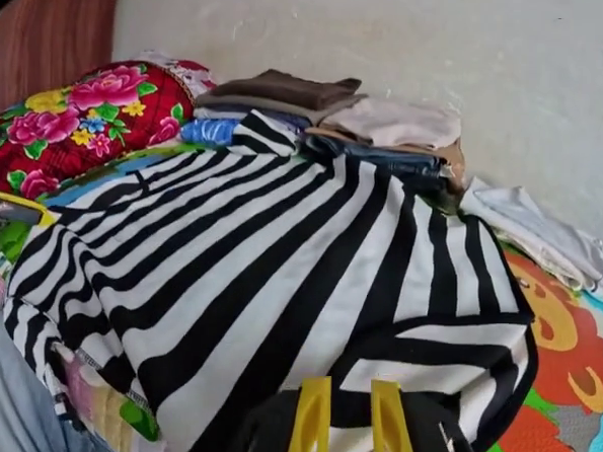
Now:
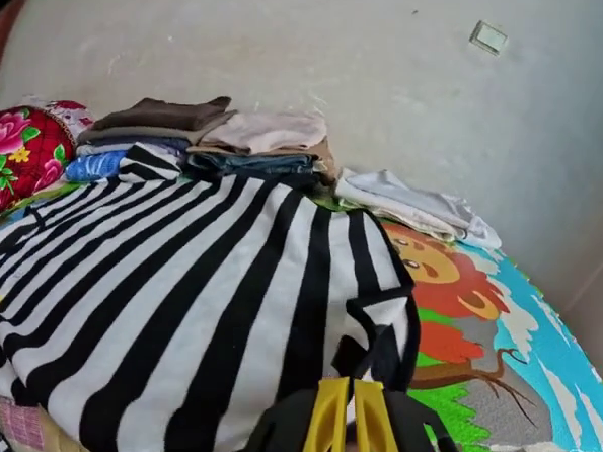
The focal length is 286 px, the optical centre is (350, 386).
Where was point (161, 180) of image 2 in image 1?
[273, 156]
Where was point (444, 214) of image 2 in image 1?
[575, 256]
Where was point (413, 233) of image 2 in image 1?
[538, 271]
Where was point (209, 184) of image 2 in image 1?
[324, 169]
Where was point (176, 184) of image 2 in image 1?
[290, 163]
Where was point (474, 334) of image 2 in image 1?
[571, 434]
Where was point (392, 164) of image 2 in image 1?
[528, 182]
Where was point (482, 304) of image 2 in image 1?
[593, 388]
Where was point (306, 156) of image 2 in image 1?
[433, 158]
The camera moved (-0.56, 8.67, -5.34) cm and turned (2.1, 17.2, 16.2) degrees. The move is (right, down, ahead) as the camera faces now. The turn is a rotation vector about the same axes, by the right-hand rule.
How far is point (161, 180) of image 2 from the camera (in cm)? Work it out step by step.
Match in image 1: (273, 156)
Lens distortion: too large to triangulate
Estimated depth ≈ 55.5 cm
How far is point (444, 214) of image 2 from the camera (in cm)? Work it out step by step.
Match in image 1: (575, 256)
Lens distortion: too large to triangulate
Estimated depth ≈ 73.4 cm
